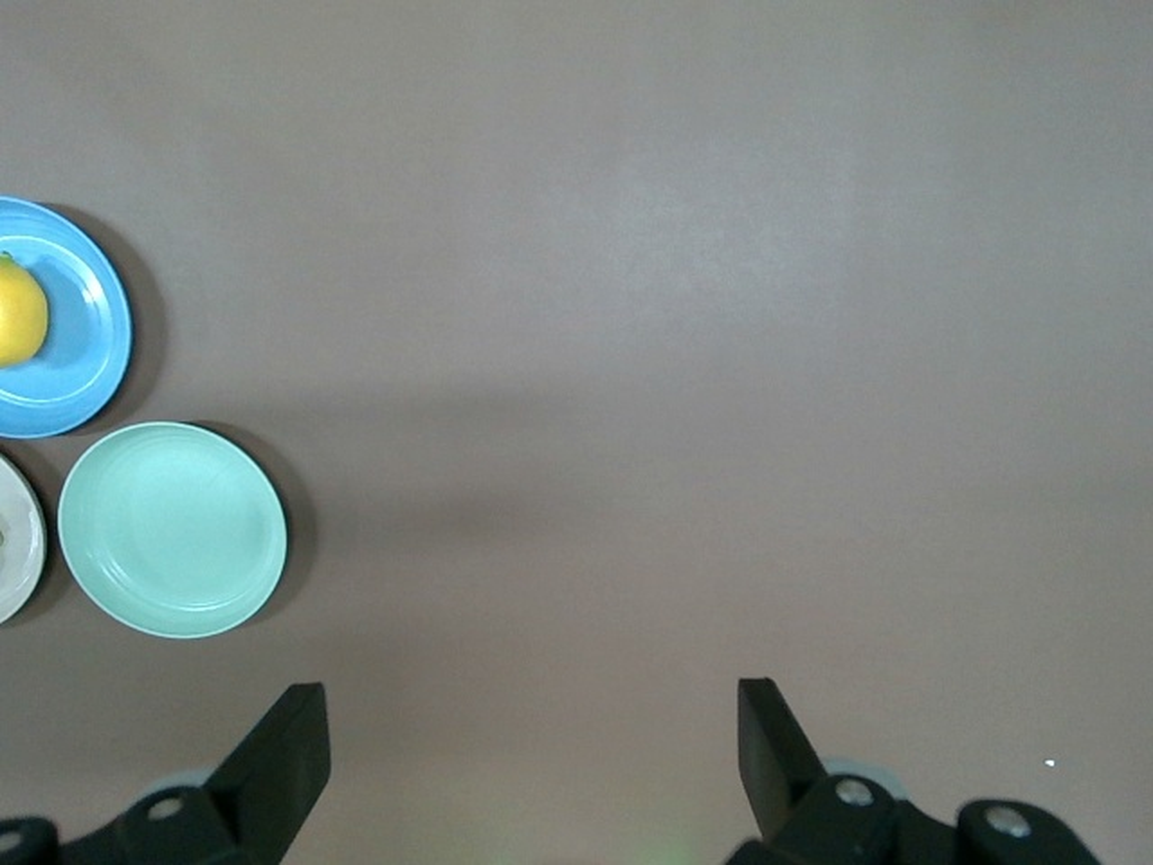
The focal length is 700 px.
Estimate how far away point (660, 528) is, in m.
0.635
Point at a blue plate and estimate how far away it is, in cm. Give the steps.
Pixel: (87, 352)
Edges: (66, 218), (66, 433)
Span in the image = 433 - 218 = 215 px
Real span: about 18.2 cm
Distance from the camera = focal length * real span / span in the image = 700 * 18.2 / 215 = 59.3 cm
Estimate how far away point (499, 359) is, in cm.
60.7
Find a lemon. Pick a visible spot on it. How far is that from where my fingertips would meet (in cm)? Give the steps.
Where the fingertips would meet: pixel (535, 689), depth: about 16.4 cm
Lemon: pixel (20, 312), depth: about 55.0 cm
Forward = object depth - fingertip depth = 55.0 - 16.4 = 38.6 cm
Right of the fingertips: about -43.6 cm
Down from the fingertips: about -15.8 cm
Distance = sqrt(forward^2 + right^2 + down^2) = sqrt(38.6^2 + (-43.6)^2 + (-15.8)^2) = 60.3 cm
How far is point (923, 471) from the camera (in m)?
0.624
